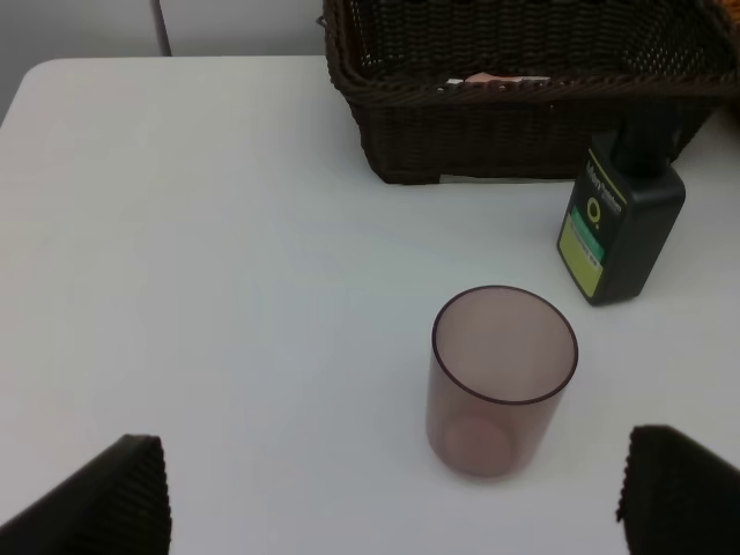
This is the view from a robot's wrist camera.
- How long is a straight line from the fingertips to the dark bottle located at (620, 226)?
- about 0.32 m
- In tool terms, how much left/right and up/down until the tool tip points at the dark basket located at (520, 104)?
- right 0.09 m; up 0.00 m
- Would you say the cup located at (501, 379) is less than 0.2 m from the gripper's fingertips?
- no
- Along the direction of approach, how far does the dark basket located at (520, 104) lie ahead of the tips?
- about 0.37 m
